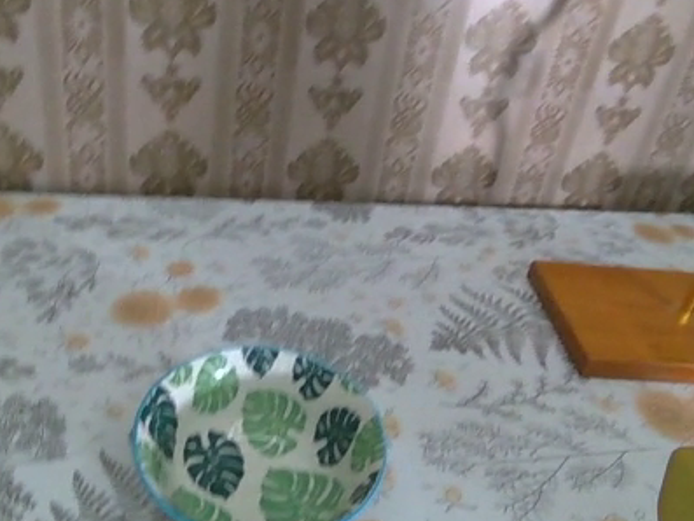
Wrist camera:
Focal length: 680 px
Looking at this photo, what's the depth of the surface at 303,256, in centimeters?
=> Estimated at 55.9 cm.
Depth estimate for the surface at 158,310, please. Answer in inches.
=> Looks like 18.6 in.
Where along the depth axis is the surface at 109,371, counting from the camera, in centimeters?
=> Its depth is about 41.8 cm.
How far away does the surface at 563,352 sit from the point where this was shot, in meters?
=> The depth is 0.512 m.
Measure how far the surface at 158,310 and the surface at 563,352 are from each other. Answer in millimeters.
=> Estimated: 296 mm.
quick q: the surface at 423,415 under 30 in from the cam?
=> yes
